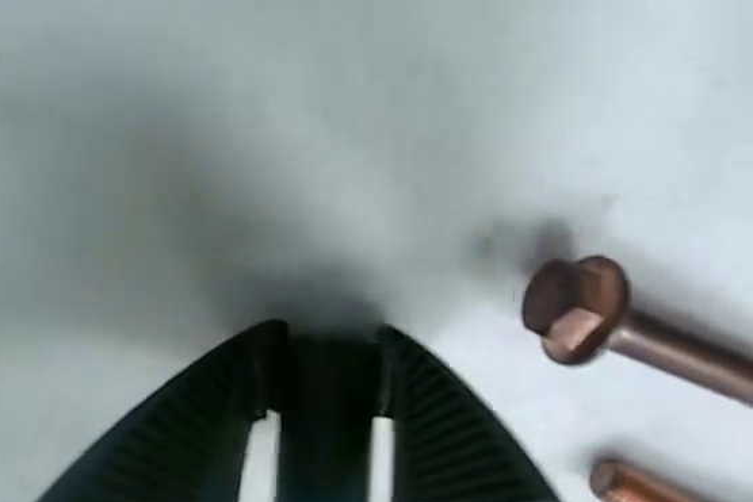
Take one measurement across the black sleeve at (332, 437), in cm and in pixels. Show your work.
Actual size ≈ 1.9 cm
Endpoints: (281, 432), (370, 441)
Apparent size = √((370 - 281)² + (441 - 432)²) = 89 px
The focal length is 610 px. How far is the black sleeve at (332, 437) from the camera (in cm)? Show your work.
Distance = focal length × actual size / apparent size = 610 × 1.9 / 89 = 13.0 cm
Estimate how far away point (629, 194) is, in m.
0.126
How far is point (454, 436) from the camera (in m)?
0.099
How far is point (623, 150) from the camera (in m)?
0.122
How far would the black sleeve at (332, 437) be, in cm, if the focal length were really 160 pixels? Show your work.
Distance = focal length × actual size / apparent size = 160 × 1.9 / 89 = 3.4 cm
